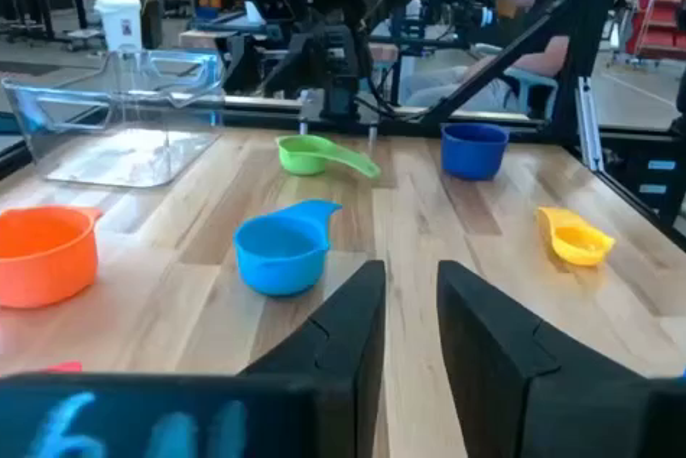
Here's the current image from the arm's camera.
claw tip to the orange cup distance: 32 cm
